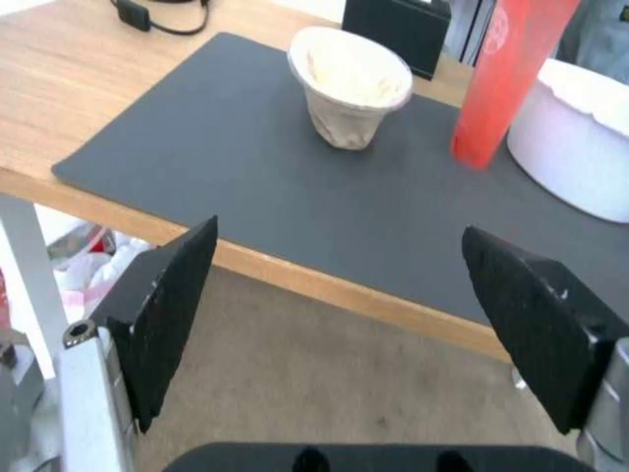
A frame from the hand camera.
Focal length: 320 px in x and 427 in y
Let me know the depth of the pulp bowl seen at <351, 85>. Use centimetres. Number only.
45.6
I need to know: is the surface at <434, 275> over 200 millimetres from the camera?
yes
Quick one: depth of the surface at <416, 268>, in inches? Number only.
11.5
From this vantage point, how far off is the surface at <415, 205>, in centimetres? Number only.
35.3
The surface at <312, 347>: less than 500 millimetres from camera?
no
